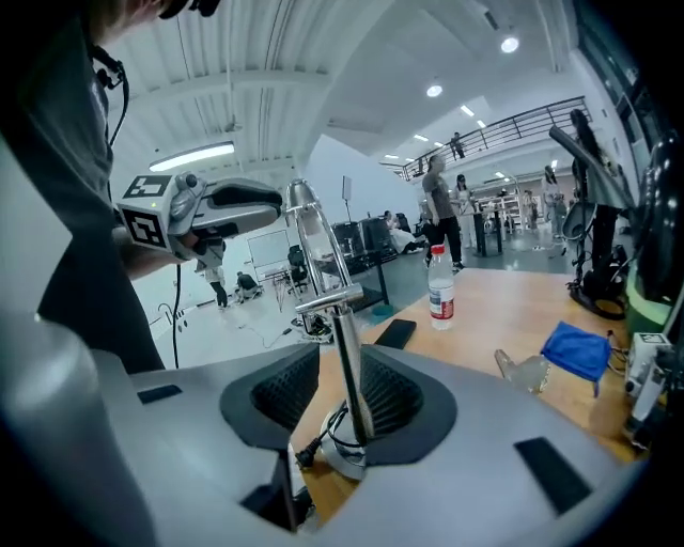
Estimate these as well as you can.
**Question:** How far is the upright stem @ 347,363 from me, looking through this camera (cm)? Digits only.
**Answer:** 13.4

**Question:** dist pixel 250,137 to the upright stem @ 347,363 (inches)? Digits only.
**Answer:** 118.9

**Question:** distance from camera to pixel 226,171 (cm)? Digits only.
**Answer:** 241.2

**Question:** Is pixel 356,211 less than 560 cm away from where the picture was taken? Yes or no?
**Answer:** Yes.

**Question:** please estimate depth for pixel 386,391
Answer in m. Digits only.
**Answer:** 0.071

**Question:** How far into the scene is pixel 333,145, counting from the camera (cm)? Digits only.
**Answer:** 310.7

